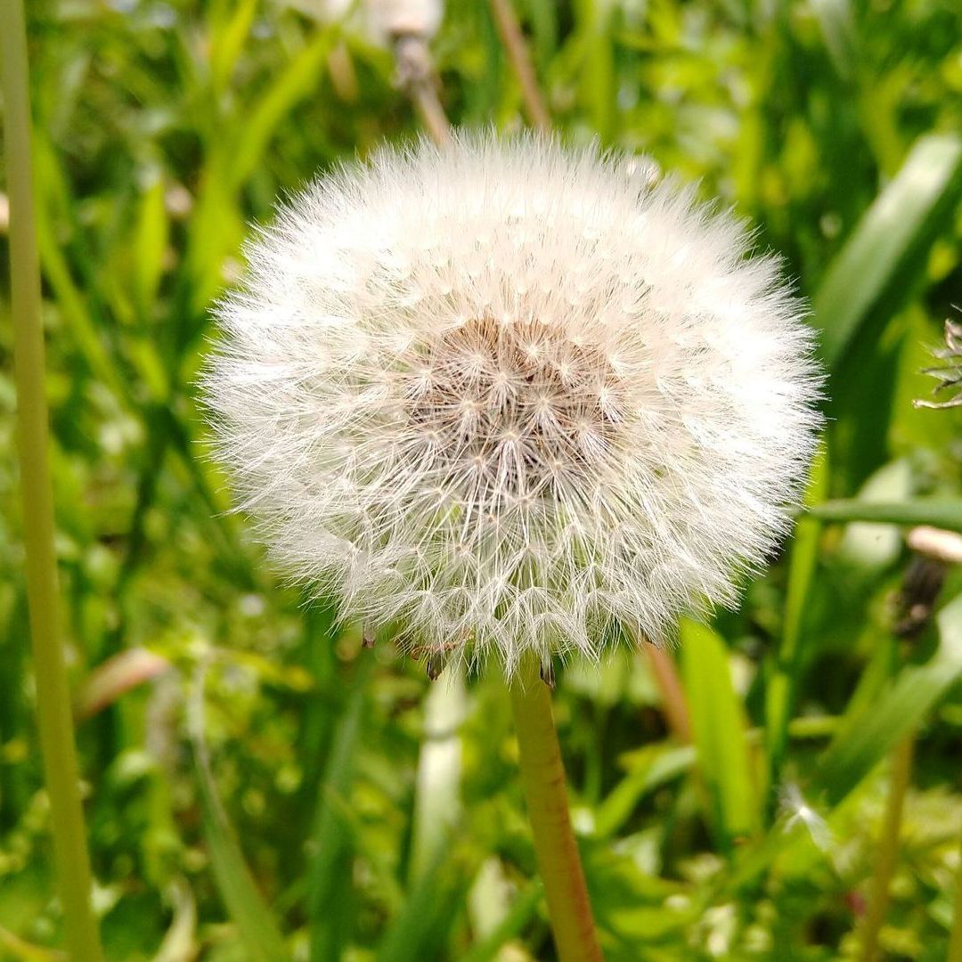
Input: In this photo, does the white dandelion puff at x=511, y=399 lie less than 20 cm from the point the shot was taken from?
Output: yes
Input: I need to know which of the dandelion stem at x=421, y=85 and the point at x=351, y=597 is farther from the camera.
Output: the dandelion stem at x=421, y=85
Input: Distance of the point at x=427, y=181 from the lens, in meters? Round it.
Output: 0.14 m
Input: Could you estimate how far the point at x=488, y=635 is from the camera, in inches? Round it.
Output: 5 in
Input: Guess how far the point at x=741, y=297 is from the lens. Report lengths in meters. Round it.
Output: 0.14 m
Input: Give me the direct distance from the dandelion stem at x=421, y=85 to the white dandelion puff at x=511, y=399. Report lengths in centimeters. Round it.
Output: 12 cm
